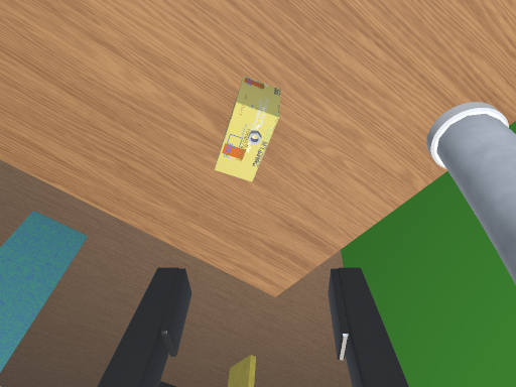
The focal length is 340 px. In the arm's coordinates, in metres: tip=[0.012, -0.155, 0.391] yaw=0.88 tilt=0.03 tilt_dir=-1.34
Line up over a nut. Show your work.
Nut: pixel (254, 140)
Spot straight below the gripper: (278, 27)
Offset right in the image ≈ -0.026 m
Offset up in the image ≈ -0.096 m
Image right, in the arm's axes = (cos(yaw), sin(yaw)) = (cos(0.88), sin(0.88)) = (0.637, 0.771)
Image up, in the arm's axes = (-sin(yaw), cos(yaw)) = (-0.771, 0.637)
Move = offset right · image right + offset up · image up = -0.026 · (0.637, 0.771) + (-0.096) · (-0.771, 0.637) = (0.057, -0.081) m
Goal = tip + move = (0.012, -0.155) + (0.057, -0.081) = (0.069, -0.236) m
Distance to move = √(0.057² + (-0.081)²) = 0.099 m
Already lined up (within 0.02 m)? 0.099 ≥ 0.02, so no
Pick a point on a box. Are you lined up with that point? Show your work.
Box: pixel (245, 120)
Spot straight below the gripper: (278, 27)
Offset right in the image ≈ -0.035 m
Offset up in the image ≈ -0.073 m
Image right, in the arm's axes = (cos(yaw), sin(yaw)) = (cos(0.88), sin(0.88)) = (0.637, 0.771)
Image up, in the arm's axes = (-sin(yaw), cos(yaw)) = (-0.771, 0.637)
Move = offset right · image right + offset up · image up = -0.035 · (0.637, 0.771) + (-0.073) · (-0.771, 0.637) = (0.034, -0.073) m
Goal = tip + move = (0.012, -0.155) + (0.034, -0.073) = (0.046, -0.228) m
Distance to move = √(0.034² + (-0.073)²) = 0.081 m
Lined up (within 0.02 m)? 0.081 ≥ 0.02, so no
